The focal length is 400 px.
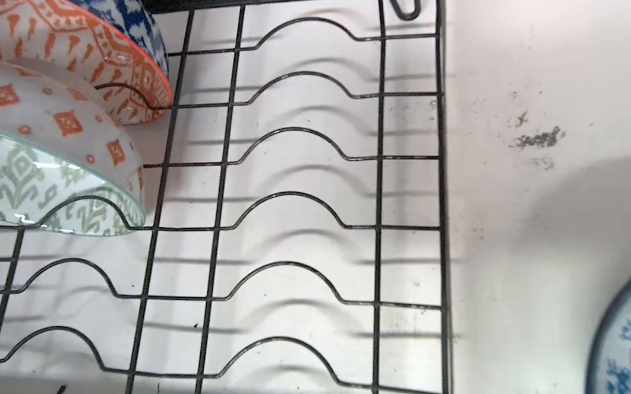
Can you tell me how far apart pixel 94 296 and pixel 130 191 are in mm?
92

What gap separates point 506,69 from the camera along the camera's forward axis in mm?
226

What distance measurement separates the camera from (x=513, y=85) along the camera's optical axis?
0.222 m

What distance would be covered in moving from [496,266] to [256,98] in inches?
6.80

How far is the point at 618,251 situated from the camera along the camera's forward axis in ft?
0.596

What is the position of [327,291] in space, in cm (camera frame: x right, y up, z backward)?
(0.8, -4.8, -22.0)

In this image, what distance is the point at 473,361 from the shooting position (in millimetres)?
190

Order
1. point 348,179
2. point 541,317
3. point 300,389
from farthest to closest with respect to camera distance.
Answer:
point 348,179 > point 300,389 > point 541,317

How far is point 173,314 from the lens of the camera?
24.6 cm

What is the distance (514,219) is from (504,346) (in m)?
0.062

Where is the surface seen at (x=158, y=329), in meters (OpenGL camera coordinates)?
(-0.088, -0.071, -0.247)

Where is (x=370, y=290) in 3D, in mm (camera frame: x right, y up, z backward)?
(31, -47, -214)

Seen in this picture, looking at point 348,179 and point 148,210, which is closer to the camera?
point 348,179

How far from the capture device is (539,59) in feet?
0.729

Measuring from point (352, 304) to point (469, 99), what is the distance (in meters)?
0.130

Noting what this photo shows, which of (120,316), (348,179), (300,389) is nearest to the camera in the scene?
(300,389)

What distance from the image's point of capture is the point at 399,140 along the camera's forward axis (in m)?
0.233

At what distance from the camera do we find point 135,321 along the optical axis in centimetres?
25.3

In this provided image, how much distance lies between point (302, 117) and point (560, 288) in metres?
0.172

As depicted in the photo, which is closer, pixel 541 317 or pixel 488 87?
pixel 541 317

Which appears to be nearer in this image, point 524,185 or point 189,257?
point 524,185

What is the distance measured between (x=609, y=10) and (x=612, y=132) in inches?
2.97

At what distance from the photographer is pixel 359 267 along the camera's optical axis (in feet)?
0.720
